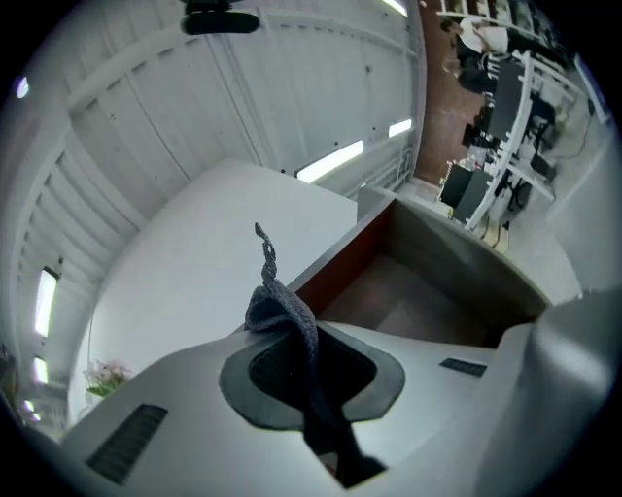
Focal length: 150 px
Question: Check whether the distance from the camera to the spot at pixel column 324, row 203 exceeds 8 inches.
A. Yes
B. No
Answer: A

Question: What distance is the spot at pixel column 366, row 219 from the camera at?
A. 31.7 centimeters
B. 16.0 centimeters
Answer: B

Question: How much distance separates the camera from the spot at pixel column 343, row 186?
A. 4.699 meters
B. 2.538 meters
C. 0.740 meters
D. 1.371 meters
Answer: B

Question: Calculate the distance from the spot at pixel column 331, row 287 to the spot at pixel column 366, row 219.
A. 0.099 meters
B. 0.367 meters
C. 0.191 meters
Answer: A

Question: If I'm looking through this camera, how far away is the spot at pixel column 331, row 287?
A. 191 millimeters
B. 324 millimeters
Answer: A

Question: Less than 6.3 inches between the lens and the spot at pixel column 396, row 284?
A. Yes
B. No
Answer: B

